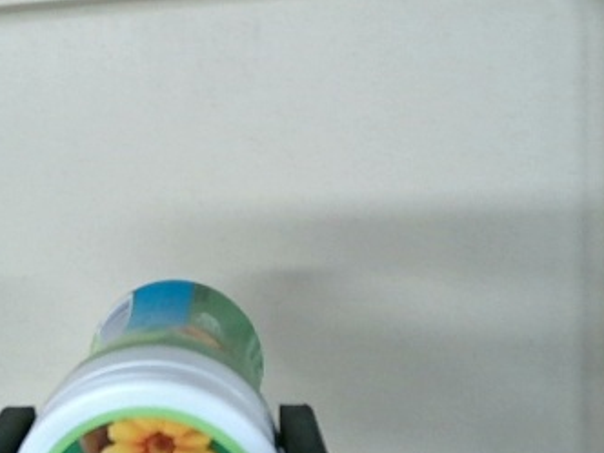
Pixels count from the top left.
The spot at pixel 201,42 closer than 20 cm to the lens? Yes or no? no
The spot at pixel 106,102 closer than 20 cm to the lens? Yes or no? no
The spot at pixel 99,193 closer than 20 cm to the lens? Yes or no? no
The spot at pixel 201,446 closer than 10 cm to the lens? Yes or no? no
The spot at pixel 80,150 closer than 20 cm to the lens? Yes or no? no
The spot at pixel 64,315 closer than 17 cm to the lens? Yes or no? no
